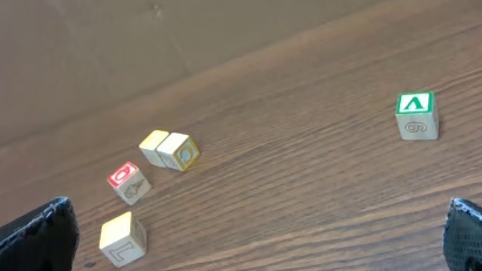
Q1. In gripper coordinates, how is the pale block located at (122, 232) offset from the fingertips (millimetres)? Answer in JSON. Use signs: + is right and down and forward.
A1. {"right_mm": -123, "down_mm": 195, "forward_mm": 180}

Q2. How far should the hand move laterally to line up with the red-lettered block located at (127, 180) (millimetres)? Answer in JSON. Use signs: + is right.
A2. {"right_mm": -144}

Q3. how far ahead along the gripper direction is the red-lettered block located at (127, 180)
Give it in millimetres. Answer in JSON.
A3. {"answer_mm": 256}

